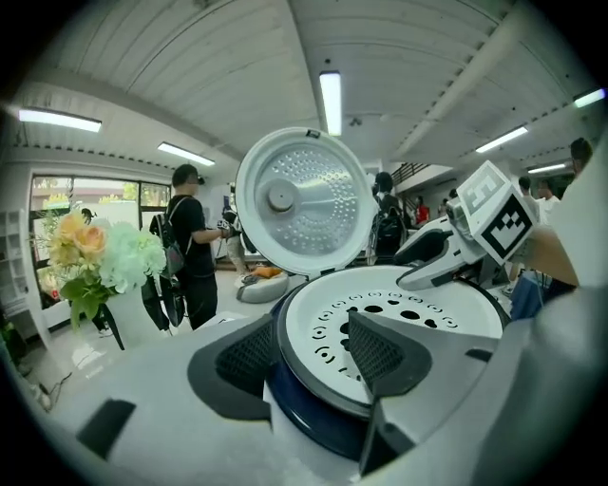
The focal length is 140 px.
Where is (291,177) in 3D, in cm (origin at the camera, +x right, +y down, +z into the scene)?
(-3.0, -10.7, 22.3)

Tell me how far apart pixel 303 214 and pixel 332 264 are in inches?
3.92

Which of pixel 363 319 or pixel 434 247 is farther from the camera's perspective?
pixel 434 247

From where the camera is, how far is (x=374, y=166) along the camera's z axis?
3.25m

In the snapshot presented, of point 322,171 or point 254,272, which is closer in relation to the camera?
point 322,171

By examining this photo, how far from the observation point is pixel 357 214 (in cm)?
29.0

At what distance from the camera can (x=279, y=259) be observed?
211 mm

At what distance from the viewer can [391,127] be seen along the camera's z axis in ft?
6.77

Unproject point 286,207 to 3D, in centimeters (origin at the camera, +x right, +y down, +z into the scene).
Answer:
(-3.5, -5.4, 21.4)

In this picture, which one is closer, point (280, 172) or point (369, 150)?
point (280, 172)

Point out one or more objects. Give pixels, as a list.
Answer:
- tray [400, 308]

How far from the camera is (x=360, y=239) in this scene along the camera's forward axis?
28.2cm

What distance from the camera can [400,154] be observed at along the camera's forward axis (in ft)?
9.32

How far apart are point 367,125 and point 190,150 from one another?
337.2cm

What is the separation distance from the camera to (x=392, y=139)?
96.53 inches

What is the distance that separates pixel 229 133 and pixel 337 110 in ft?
6.26

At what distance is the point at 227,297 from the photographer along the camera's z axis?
207.0cm

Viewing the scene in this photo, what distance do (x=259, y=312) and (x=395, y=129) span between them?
3.90 m
